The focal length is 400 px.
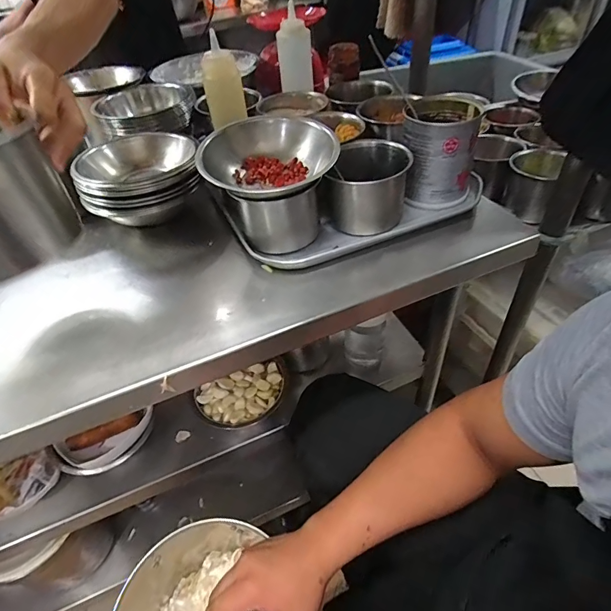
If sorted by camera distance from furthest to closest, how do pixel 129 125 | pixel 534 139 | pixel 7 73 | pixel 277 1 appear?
pixel 277 1, pixel 534 139, pixel 129 125, pixel 7 73

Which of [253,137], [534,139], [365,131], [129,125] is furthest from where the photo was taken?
[534,139]

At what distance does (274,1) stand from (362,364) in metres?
1.99

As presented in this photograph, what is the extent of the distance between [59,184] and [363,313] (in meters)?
0.35

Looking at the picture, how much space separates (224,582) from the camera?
432 millimetres

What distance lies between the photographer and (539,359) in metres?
0.34

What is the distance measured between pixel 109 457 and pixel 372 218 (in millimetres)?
559

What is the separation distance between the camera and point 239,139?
0.51 m

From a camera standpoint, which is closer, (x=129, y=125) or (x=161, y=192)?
(x=161, y=192)

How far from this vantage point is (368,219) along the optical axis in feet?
1.75

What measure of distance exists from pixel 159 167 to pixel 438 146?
1.372 ft

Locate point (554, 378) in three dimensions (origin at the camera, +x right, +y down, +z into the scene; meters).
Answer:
(0.196, 0.058, 0.315)

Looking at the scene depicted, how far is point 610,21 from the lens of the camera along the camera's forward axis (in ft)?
1.37

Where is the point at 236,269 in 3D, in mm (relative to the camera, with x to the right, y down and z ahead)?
(-90, -47, 515)

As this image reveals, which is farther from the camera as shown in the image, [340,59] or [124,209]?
[340,59]

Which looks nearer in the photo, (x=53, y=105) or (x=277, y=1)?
(x=53, y=105)

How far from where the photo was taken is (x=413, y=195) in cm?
55.6

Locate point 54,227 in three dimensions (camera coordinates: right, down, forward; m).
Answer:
(-0.254, -0.079, 0.404)

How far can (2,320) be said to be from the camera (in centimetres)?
49.1

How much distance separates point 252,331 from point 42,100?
30.9cm

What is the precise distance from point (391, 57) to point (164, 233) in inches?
62.50

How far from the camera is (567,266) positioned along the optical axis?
32.73 inches

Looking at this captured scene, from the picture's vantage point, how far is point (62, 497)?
66.4 cm
